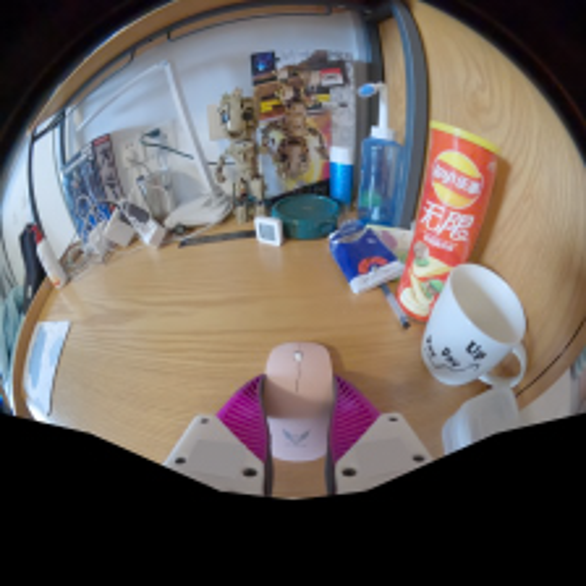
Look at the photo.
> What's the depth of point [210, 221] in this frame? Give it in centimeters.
42 cm.
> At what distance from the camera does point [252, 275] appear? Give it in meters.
0.31 m.
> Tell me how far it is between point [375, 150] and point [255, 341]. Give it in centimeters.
33 cm.
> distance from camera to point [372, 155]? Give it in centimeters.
30 cm.
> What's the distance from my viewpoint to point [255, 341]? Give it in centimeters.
24 cm.
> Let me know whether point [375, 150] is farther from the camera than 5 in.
Yes.
